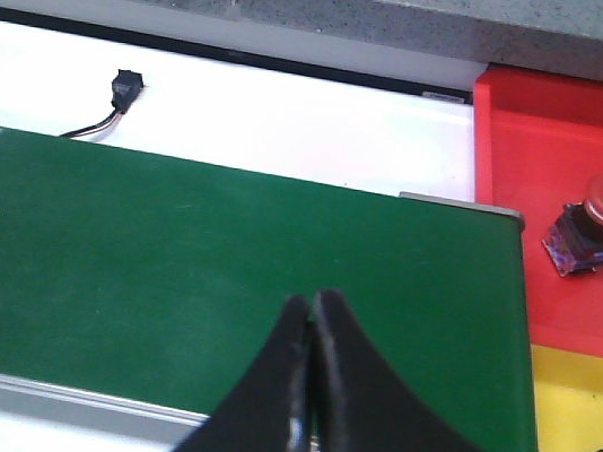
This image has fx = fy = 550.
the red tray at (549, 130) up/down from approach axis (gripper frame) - Down 5 centimeters.
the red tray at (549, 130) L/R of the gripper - Right.
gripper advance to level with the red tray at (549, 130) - 36 centimeters.
